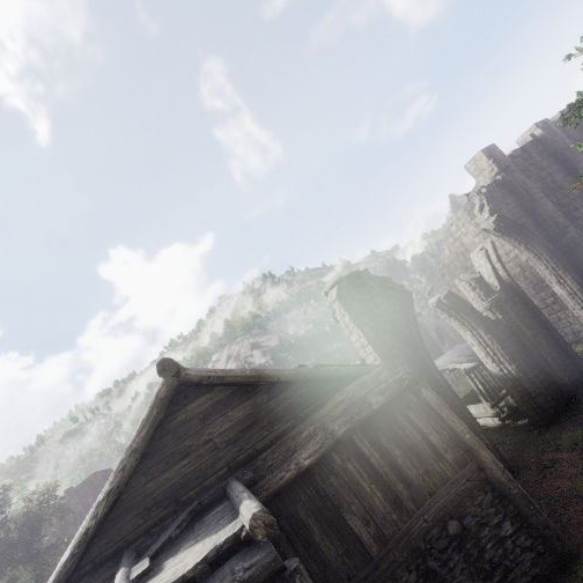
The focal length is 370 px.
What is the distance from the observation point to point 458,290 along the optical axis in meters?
27.3

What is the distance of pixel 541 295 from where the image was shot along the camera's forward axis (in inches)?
897

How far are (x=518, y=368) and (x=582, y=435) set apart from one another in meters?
3.14

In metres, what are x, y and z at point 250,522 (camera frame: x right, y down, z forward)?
(-0.62, 3.42, 5.23)

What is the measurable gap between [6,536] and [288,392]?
807 inches

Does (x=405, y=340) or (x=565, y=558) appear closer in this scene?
(x=565, y=558)

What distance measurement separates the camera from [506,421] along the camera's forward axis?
16.6m

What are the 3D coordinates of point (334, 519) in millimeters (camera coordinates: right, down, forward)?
(870, 4737, 7447)

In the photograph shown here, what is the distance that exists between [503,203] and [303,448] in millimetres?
18109

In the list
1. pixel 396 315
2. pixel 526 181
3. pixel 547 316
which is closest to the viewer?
pixel 396 315

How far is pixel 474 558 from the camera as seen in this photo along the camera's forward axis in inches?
302

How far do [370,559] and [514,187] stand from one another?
20123 mm

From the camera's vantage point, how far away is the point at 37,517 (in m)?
18.3

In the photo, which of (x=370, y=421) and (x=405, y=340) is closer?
(x=370, y=421)

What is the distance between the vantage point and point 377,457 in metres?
8.02

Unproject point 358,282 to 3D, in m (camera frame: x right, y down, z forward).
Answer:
(2.34, -0.24, 13.64)

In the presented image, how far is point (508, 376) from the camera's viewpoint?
15.0 meters

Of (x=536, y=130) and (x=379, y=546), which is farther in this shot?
(x=536, y=130)

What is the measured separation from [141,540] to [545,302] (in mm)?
24179

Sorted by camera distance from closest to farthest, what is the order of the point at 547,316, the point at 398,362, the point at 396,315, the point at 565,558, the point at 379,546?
the point at 379,546 → the point at 565,558 → the point at 398,362 → the point at 396,315 → the point at 547,316

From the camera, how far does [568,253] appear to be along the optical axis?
2017 centimetres

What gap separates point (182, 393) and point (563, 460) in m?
11.6

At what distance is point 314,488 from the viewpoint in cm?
764
